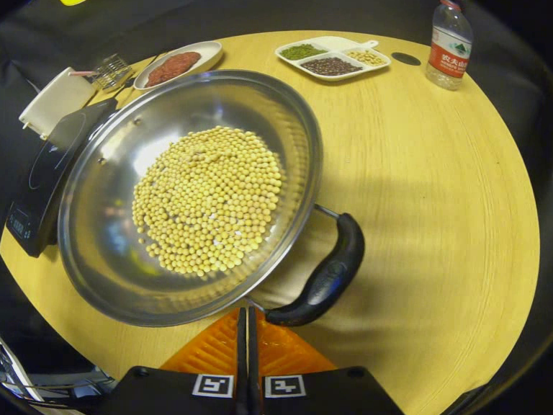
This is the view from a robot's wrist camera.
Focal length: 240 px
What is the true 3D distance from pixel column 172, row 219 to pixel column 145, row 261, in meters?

0.056 m

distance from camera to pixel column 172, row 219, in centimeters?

21.4 cm

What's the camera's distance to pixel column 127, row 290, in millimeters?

159 mm

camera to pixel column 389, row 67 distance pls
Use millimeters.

278 mm

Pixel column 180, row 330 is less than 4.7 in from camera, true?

Nope

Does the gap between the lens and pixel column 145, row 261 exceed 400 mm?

Nope

